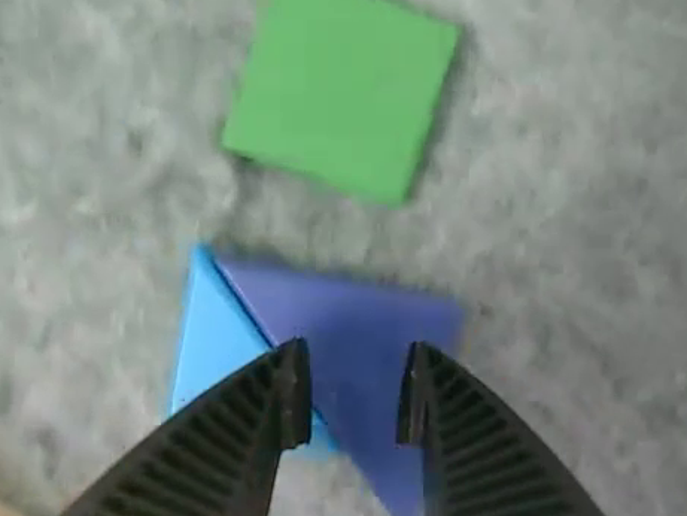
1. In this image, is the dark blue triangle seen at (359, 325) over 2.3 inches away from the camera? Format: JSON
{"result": true}
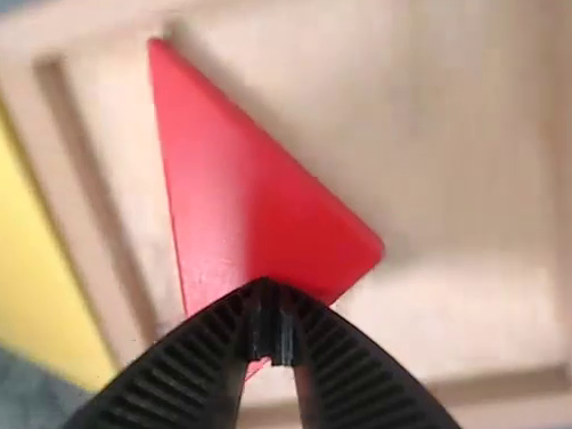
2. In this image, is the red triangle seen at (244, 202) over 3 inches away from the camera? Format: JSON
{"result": true}
